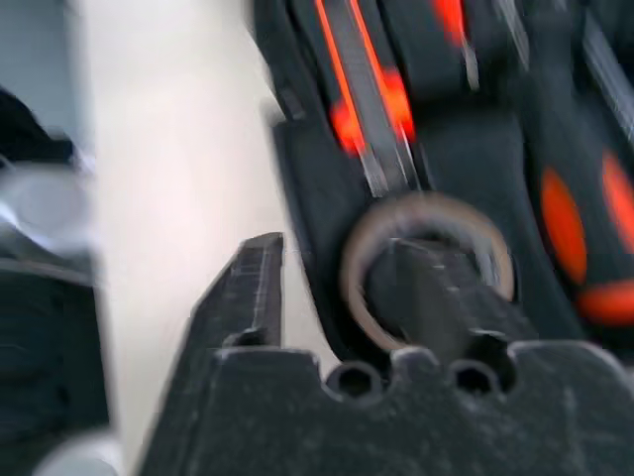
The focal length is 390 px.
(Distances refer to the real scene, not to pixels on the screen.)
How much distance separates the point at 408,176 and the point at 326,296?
0.05 metres

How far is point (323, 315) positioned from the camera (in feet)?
0.41

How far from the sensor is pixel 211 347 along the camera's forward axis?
70 mm

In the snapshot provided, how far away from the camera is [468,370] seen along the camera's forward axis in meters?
0.06

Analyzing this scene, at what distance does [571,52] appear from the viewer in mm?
143

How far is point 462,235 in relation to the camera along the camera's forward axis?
0.423ft

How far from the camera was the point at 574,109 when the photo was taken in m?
0.14

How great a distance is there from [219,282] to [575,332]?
0.11m

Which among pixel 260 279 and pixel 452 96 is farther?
pixel 452 96

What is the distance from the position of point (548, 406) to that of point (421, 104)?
126 millimetres

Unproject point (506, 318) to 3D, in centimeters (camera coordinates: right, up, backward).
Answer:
(3.6, -1.5, -7.2)

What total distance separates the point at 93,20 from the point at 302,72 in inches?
6.15

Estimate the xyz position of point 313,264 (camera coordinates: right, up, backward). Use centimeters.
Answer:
(0.1, -1.0, -13.1)

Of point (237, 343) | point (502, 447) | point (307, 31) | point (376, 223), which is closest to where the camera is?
point (502, 447)

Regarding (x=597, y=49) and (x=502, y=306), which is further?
(x=597, y=49)

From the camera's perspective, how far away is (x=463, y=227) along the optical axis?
0.13 meters

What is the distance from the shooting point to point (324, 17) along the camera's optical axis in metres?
0.17

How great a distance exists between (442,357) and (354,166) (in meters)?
0.09

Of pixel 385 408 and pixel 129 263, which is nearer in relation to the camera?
pixel 385 408

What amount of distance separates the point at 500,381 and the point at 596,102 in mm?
124

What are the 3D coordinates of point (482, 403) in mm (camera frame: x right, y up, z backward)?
(24, -23, -54)

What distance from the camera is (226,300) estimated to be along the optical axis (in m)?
0.07

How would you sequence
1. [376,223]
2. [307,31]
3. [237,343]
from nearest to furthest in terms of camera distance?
[237,343]
[376,223]
[307,31]
